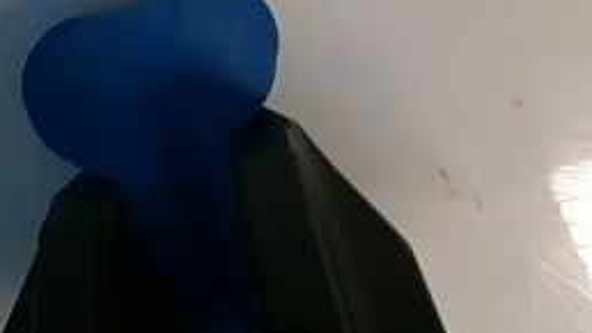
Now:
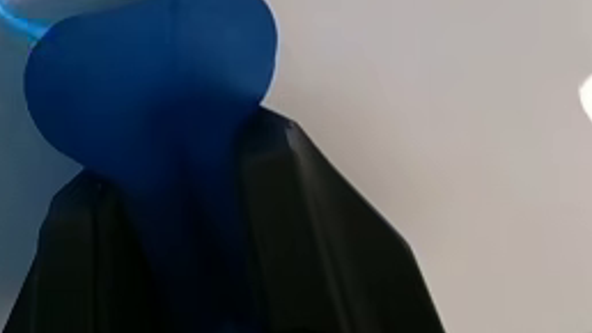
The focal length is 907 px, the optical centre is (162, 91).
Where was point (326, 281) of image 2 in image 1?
on the gripper
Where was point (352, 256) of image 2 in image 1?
on the gripper
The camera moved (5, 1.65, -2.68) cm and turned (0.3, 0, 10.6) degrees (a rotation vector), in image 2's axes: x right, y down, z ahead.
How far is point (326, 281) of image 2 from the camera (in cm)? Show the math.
Match in image 1: it moves with the camera, so can't triangulate
Depth by eye ≈ 9.4 cm
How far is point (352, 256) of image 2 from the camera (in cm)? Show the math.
Match in image 1: it moves with the camera, so can't triangulate
Depth by eye ≈ 10.0 cm
